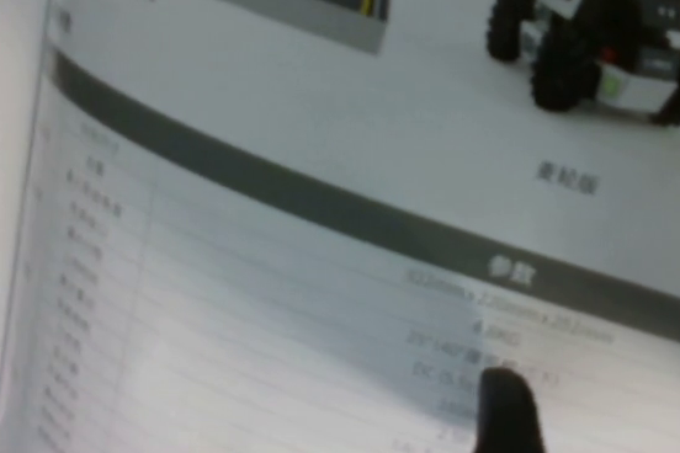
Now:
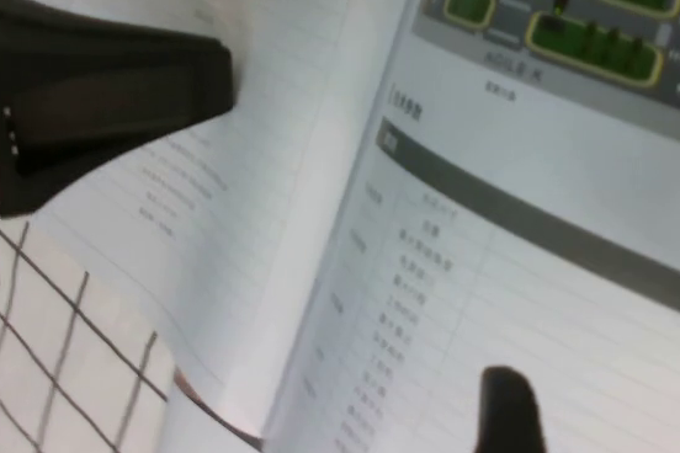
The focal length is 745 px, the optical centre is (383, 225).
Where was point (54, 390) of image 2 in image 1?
out of view
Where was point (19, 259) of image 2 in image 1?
out of view
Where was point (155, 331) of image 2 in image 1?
out of view
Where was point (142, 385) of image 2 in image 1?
out of view
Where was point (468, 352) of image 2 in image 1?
[152, 311]
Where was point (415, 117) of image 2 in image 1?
[66, 29]
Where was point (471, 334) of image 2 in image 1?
[151, 290]
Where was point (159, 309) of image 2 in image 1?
out of view
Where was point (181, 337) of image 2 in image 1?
out of view
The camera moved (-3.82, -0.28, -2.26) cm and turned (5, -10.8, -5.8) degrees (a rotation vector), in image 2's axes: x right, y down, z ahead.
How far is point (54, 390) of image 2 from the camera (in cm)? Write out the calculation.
Match in image 1: out of view, so can't triangulate
Depth: about 32.3 cm
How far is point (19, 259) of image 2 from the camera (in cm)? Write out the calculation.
Match in image 1: out of view, so can't triangulate
Depth: about 33.1 cm
